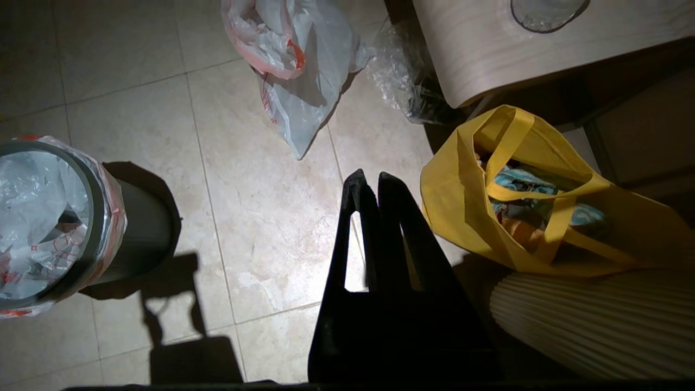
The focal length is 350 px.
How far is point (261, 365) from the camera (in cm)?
74.0
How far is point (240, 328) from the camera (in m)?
0.76
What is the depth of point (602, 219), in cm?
56.7
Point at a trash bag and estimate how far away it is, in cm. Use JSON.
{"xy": [293, 37], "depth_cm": 54.5}
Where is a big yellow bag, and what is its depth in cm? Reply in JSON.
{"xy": [648, 240], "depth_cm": 49.2}
